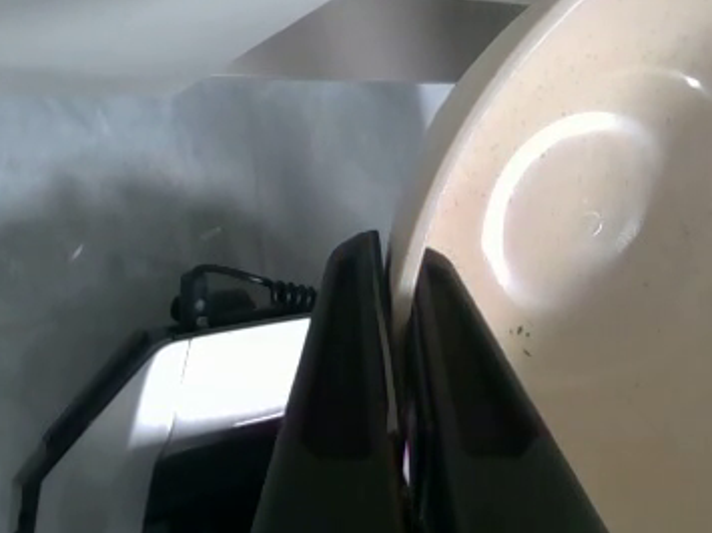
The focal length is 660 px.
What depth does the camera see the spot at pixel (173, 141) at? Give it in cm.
It's about 75.9 cm away.
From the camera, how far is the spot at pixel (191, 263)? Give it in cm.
Its depth is about 78.3 cm.
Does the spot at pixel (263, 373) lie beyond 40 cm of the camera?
yes
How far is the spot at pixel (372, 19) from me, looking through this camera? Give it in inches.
Around 28.4 in.
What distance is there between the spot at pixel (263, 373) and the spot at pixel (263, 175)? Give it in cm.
~32.1 cm
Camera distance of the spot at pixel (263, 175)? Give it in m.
It's 0.818 m away.
